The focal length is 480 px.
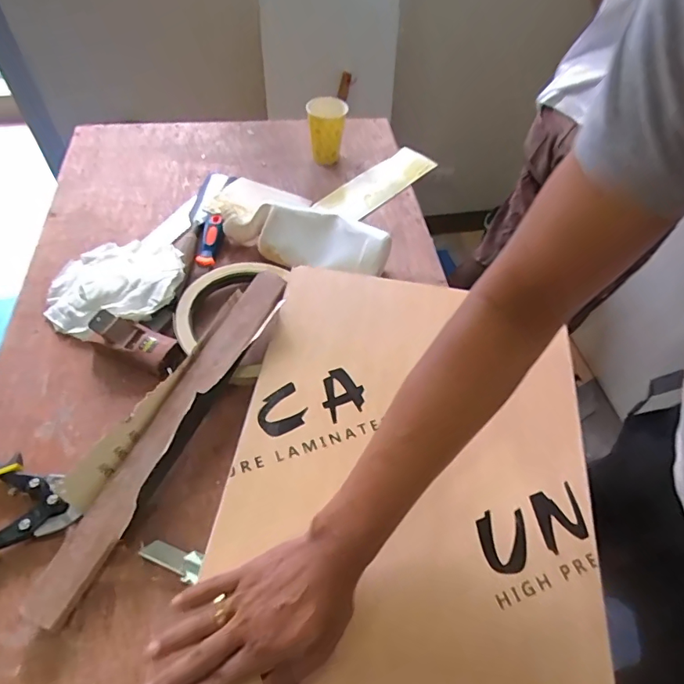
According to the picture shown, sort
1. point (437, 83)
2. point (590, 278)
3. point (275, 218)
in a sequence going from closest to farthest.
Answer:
1. point (590, 278)
2. point (275, 218)
3. point (437, 83)

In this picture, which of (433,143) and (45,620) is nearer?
(45,620)

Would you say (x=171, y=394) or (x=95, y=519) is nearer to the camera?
(x=95, y=519)

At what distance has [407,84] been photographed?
1.292 m

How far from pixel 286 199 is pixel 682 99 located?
61.8 cm

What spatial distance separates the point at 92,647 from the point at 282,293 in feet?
1.372

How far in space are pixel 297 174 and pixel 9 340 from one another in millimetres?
509

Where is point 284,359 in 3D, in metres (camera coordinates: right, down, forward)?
(-0.067, 0.021, 0.558)

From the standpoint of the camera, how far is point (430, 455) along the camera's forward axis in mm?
391

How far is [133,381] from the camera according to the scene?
566mm

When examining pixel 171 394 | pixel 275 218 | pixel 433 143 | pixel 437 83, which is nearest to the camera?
pixel 171 394

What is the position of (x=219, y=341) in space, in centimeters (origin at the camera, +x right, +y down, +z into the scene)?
(-14.5, 0.0, 56.4)

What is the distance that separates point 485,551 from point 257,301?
0.380 metres

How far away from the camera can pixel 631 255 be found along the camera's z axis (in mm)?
319

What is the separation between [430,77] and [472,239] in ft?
2.154

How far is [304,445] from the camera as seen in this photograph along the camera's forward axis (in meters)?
0.502

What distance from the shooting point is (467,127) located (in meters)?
1.543

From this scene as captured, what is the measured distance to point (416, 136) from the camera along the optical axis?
4.791ft

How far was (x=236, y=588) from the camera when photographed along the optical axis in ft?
1.308

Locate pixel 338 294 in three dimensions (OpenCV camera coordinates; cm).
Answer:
(-0.5, -6.1, 62.4)

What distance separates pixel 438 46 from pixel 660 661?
53.92 inches

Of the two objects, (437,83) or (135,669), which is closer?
(135,669)

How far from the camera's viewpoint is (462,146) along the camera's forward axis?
62.57 inches
